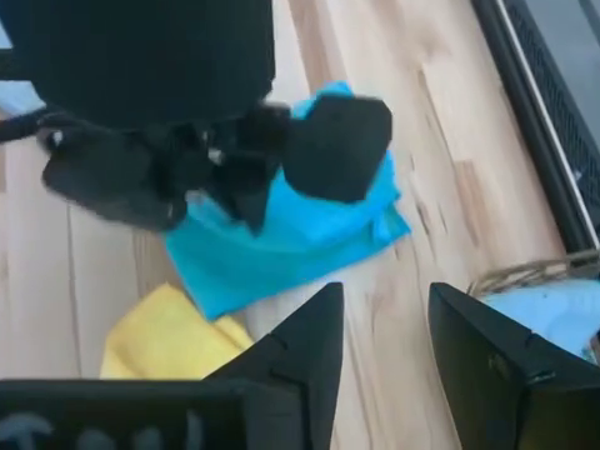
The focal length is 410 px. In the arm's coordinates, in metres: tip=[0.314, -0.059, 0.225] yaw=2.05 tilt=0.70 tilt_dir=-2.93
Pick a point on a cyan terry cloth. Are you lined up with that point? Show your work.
Cyan terry cloth: at (319, 235)
Spot straight below the gripper: (296, 337)
Error right in the image ≈ 0.012 m
Error up in the image ≈ 0.083 m
Image right, in the arm's axes = (cos(yaw), sin(yaw)) = (cos(2.05), sin(2.05)) = (-0.461, 0.887)
Image up, in the arm's axes = (-sin(yaw), cos(yaw)) = (-0.887, -0.461)
Move = error right · image right + error up · image up = 0.012 · (-0.461, 0.887) + 0.083 · (-0.887, -0.461) = (-0.079, -0.028) m
Target = tip + move = (0.314, -0.059) + (-0.079, -0.028) = (0.235, -0.087) m
Distance to move = √((-0.079)² + (-0.028)²) = 0.084 m
Lined up (within 0.02 m)? 0.084 ≥ 0.02, so no
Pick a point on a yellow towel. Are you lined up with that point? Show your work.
Yellow towel: at (164, 345)
Spot straight below the gripper: (296, 337)
Error right in the image ≈ -0.100 m
Error up in the image ≈ -0.008 m
Image right, in the arm's axes = (cos(yaw), sin(yaw)) = (cos(2.05), sin(2.05)) = (-0.461, 0.887)
Image up, in the arm's axes = (-sin(yaw), cos(yaw)) = (-0.887, -0.461)
Move = error right · image right + error up · image up = -0.100 · (-0.461, 0.887) + (-0.008) · (-0.887, -0.461) = (0.053, -0.085) m
Target = tip + move = (0.314, -0.059) + (0.053, -0.085) = (0.367, -0.144) m
Distance to move = √(0.053² + (-0.085)²) = 0.100 m
Lined up (within 0.02 m)? 0.100 ≥ 0.02, so no
